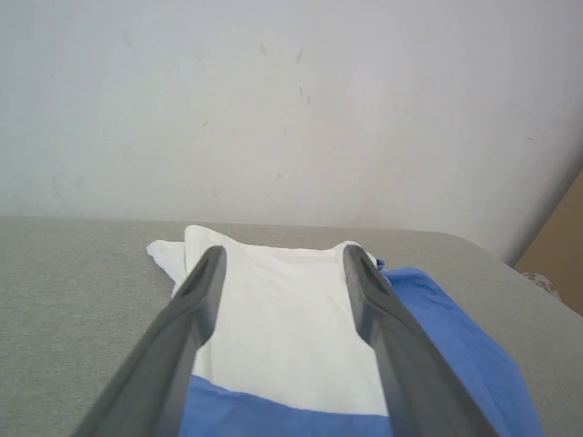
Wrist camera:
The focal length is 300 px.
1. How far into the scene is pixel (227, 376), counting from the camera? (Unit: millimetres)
232mm
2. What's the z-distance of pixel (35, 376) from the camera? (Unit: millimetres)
200mm
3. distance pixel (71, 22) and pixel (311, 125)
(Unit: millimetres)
406mm
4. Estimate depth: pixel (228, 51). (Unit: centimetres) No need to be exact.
48cm
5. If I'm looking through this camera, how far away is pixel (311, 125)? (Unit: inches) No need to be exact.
23in
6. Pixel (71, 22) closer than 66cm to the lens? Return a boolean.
True
